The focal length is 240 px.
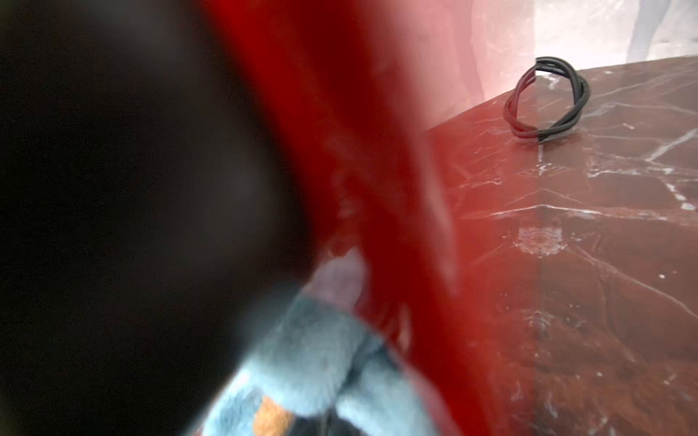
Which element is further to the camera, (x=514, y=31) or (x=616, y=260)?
(x=514, y=31)

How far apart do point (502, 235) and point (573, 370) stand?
0.303 ft

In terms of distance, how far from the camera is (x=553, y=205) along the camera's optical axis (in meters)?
0.195

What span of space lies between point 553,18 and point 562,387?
0.476m

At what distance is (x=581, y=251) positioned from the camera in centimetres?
16.1

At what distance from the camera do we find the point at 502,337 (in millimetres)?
142

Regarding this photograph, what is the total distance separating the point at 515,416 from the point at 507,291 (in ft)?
0.221

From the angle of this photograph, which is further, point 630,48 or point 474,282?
point 630,48

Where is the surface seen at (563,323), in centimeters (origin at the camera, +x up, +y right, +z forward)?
(-5.4, 12.4, 13.6)

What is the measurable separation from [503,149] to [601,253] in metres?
0.151

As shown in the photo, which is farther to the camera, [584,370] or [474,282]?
[474,282]

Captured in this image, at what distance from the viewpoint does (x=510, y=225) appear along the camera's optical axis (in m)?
0.197

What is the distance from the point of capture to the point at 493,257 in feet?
0.597

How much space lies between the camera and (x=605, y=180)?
195 mm

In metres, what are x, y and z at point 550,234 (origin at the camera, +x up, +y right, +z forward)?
(-0.010, 0.153, 0.179)

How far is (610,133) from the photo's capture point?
23.0 centimetres

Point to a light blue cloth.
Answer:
(321, 358)

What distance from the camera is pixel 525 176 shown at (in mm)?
230
